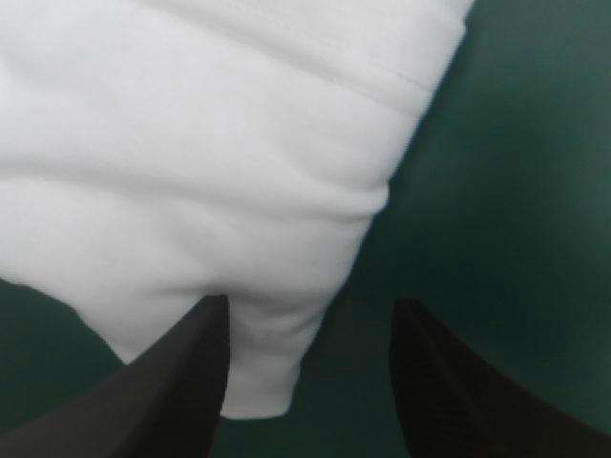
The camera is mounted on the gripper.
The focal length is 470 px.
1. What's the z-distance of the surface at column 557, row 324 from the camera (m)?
The surface at column 557, row 324 sits about 0.120 m away.
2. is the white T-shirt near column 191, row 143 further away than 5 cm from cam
yes
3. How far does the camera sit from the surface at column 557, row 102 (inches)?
Somewhere near 4.5 in.
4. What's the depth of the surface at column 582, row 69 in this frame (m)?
0.108 m from the camera.
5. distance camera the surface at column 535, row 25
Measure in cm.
About 11.0 cm.
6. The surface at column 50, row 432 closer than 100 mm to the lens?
yes
